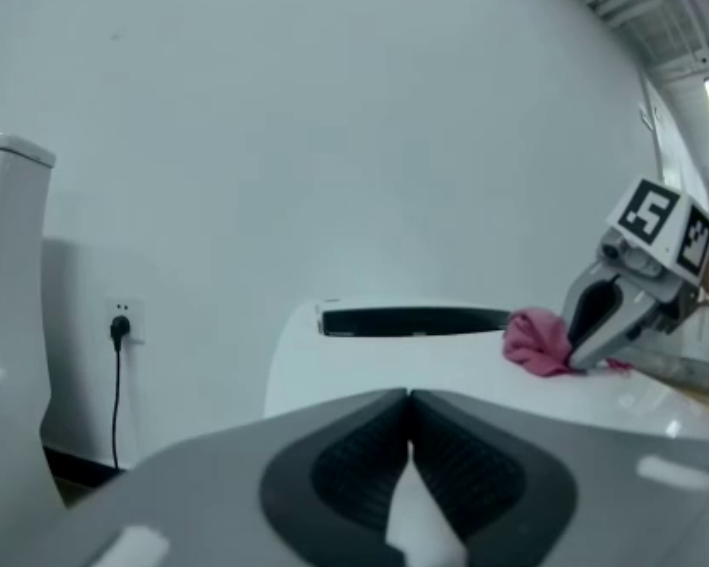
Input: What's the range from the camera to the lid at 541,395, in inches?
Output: 7.1 inches.
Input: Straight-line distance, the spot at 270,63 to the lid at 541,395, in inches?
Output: 28.9 inches.
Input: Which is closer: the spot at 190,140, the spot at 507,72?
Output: The spot at 190,140.
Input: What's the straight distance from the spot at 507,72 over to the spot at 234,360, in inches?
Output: 41.2 inches.
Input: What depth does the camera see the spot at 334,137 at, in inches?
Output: 19.6 inches.
